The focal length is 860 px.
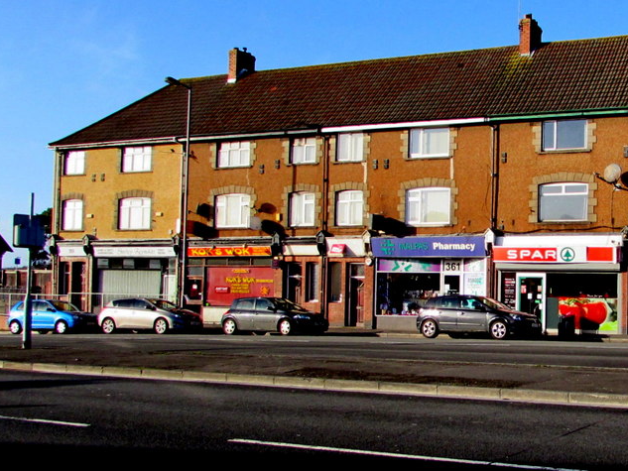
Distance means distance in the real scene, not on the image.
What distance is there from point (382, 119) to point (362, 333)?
911 cm

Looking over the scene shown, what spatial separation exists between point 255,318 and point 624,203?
560 inches

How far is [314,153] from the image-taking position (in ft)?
123

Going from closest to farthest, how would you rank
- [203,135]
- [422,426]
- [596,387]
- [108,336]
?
[422,426] < [596,387] < [108,336] < [203,135]

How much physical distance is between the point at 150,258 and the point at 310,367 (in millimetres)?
26601

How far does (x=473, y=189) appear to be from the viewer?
34136mm

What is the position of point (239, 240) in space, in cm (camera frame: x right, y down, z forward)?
(-337, 22, 3884)

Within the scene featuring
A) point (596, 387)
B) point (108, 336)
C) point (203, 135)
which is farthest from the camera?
point (203, 135)

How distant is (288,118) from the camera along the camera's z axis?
38561 mm

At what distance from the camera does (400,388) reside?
13.3 m

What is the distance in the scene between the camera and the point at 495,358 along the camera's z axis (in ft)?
60.6

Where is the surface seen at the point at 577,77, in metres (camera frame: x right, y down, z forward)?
(10.46, -6.25, 33.99)

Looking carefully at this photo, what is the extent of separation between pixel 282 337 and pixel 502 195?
420 inches

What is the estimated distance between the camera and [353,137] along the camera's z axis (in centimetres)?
3691

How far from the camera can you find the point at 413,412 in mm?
11166

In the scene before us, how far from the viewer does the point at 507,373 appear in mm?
14904

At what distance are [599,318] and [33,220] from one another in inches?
828

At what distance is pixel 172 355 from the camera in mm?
19416

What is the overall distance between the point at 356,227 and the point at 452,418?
1021 inches

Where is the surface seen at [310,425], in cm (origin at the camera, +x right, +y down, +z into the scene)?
(-5, 228, 1028)

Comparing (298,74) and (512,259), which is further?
(298,74)

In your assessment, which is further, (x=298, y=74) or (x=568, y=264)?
(x=298, y=74)

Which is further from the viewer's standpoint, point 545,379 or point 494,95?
point 494,95
